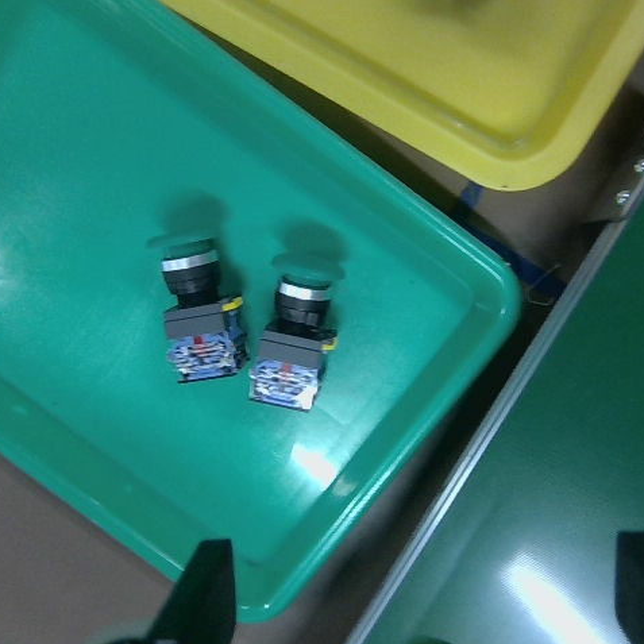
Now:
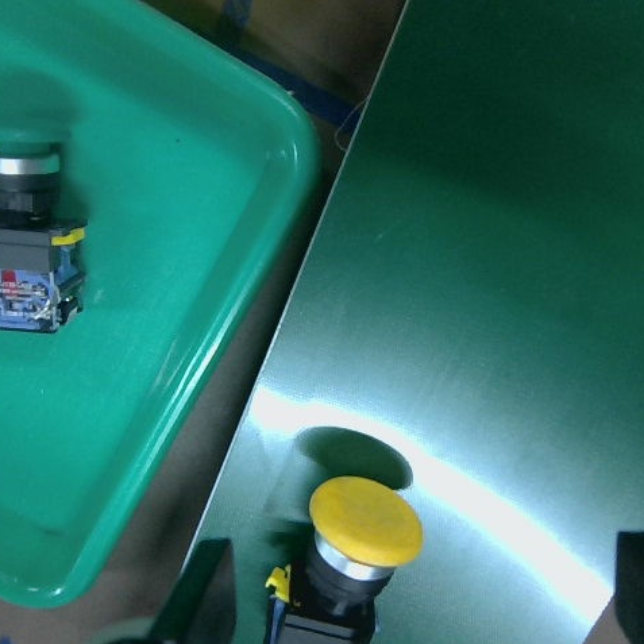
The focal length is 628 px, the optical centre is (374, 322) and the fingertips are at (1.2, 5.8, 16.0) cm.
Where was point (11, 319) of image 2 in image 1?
[279, 398]
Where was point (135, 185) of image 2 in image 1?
[373, 309]
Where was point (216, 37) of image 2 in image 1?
[452, 213]
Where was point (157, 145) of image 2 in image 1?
[395, 283]
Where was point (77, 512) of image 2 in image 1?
[276, 550]
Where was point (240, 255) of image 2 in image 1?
[448, 371]
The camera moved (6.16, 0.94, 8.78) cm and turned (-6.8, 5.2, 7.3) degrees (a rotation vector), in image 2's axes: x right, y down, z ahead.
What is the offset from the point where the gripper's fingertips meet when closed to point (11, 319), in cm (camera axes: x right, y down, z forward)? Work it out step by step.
Same point in image 1: (279, 398)
Lens distortion: small
Corrected for the turn = (279, 398) rotated by (6.8, -5.2, -7.3) degrees = (227, 339)
Shift in x = 227 − 11 = 216 px
Pixels from centre = 227 − 374 = -147 px
Depth = (focal length × move right − pixels from centre × move ahead) / shift = (628 × 6.16 − (-147) × 8.78) / 216 = (3868.48 − (-1290.66)) / 216 = 5159.14 / 216 = 23.9 cm
Right of the camera = (x − centre x) × depth / focal length = (11 − 374) × 23.9 / 628 = -13.8 cm
Down from the camera = (y − centre y) × depth / focal length = (319 − 322) × 23.9 / 628 = -0.1 cm
Offset = (right, down, depth) − fingertips = (-13.8, -0.1, 23.9) − (1.2, 5.8, 16.0) = (-15.0, -5.9, 7.9) cm
Would closing now pinch that exact spot? no
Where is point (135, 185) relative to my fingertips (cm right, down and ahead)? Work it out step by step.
Same point in image 1: (373, 309)
Lens distortion: small
Corrected for the turn = (373, 309) rotated by (6.8, -5.2, -7.3) degrees = (309, 238)
Shift in x = 309 − 135 = 174 px
Pixels from centre = 309 − 374 = -65 px
Depth = (focal length × move right − pixels from centre × move ahead) / shift = (628 × 6.16 − (-65) × 8.78) / 174 = (3868.48 − (-570.7)) / 174 = 4439.18 / 174 = 25.5 cm
Right of the camera = (x − centre x) × depth / focal length = (135 − 374) × 25.5 / 628 = -9.7 cm
Down from the camera = (y − centre y) × depth / focal length = (185 − 322) × 25.5 / 628 = -5.6 cm
Offset = (right, down, depth) − fingertips = (-9.7, -5.6, 25.5) − (1.2, 5.8, 16.0) = (-10.9, -11.4, 9.5) cm
Would closing now pinch that exact spot? no
